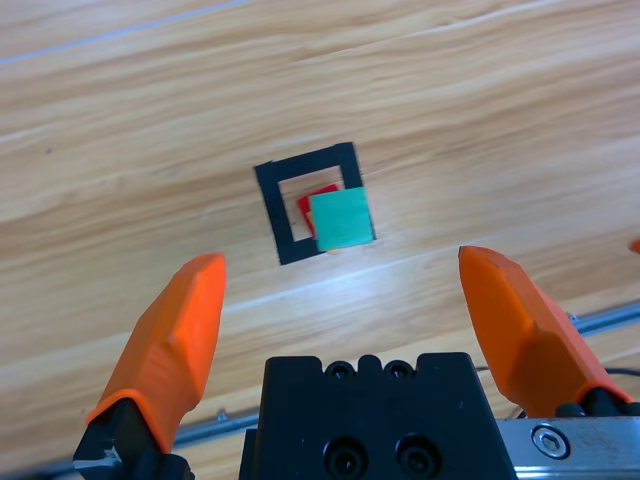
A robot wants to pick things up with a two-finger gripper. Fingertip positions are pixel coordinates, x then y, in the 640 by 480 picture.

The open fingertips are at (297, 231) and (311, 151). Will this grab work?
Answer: No

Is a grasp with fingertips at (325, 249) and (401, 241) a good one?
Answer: No

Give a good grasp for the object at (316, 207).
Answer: [[300, 225], [375, 211]]

